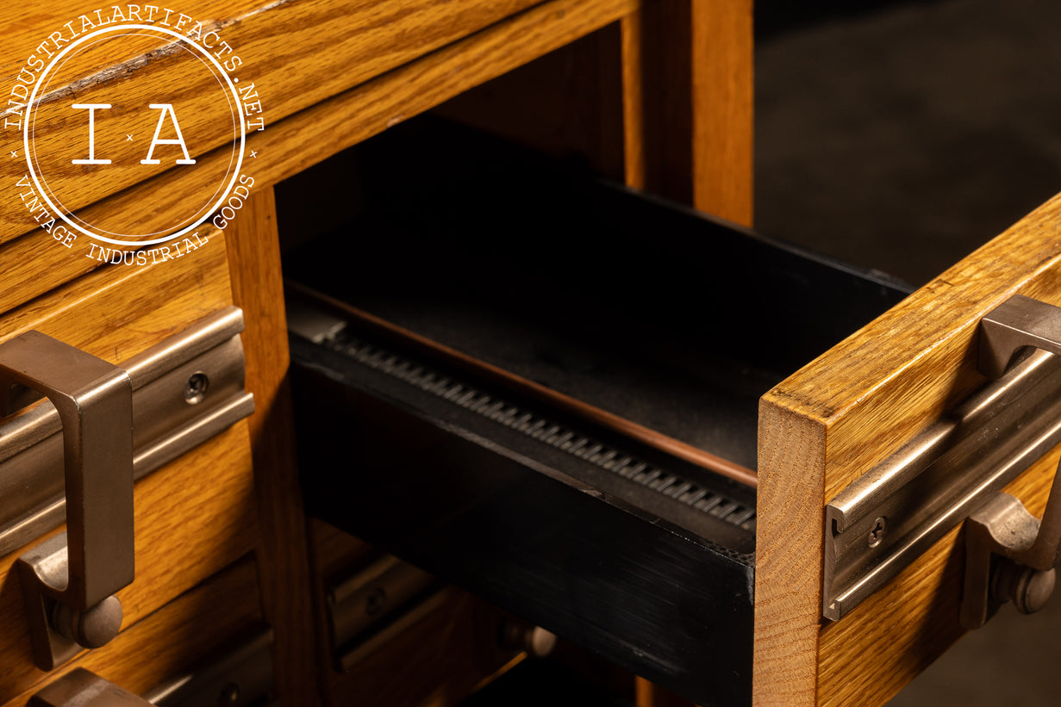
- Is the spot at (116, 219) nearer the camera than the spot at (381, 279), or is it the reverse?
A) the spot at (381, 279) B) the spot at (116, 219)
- B
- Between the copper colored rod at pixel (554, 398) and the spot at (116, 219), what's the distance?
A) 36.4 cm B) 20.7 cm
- B
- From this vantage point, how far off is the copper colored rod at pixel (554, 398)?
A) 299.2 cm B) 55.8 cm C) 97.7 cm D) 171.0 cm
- C
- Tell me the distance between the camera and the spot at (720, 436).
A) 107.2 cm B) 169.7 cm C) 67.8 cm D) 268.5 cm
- A
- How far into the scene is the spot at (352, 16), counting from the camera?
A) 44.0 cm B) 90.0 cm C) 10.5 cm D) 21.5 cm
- B
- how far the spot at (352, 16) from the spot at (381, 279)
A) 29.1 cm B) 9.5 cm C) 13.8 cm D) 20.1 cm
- A
